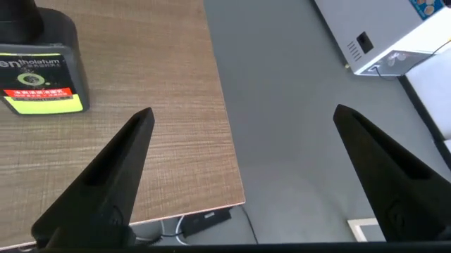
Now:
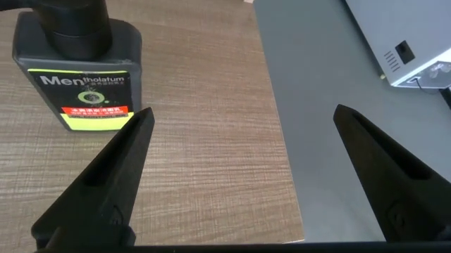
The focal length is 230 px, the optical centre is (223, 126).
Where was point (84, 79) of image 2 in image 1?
[19, 61]
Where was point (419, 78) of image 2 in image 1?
[378, 66]
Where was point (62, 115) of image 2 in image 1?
[6, 98]
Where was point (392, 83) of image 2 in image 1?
[355, 71]
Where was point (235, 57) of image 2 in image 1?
[182, 46]
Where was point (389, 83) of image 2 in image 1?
[352, 71]
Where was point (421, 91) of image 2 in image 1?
[380, 79]
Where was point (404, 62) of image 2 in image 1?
[365, 52]
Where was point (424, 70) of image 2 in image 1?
[382, 59]
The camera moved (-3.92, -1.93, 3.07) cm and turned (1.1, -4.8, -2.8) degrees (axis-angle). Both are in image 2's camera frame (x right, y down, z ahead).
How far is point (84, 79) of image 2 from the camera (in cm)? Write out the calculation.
In image 1: (19, 61)
Lens distortion: small
With the camera's turn undone = (19, 61) rotated by (-1.1, 4.8, 2.8) degrees = (55, 61)
Parallax in x = 55 - 84 = -29 px
Pixels from centre = 55 - 223 = -168 px
Depth = (focal length * move right - pixels from centre * move ahead) / parallax = (230 * (-3.92) - (-168) * 3.07) / (-29) = (-901.6 - (-515.76)) / (-29) = -385.84 / (-29) = 13.3 cm
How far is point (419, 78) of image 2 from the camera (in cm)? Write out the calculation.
In image 1: (378, 66)
Lens distortion: small
With the camera's turn undone = (378, 66) rotated by (-1.1, 4.8, 2.8) degrees = (410, 76)
Parallax in x = 410 - 419 = -9 px, too small to triangulate
Depth by eye: about 152.9 cm
